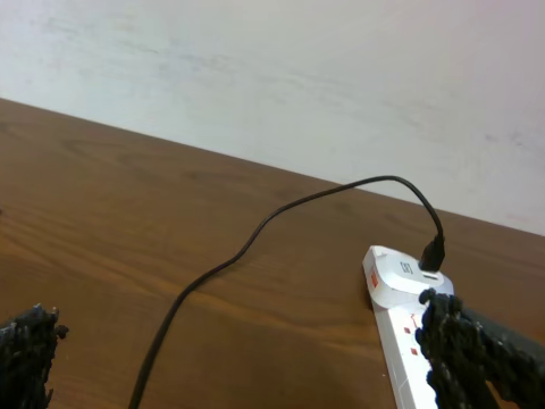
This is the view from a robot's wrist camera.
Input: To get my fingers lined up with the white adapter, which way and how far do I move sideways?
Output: 149 mm to the right.
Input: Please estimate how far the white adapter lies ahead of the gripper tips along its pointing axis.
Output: 199 mm.
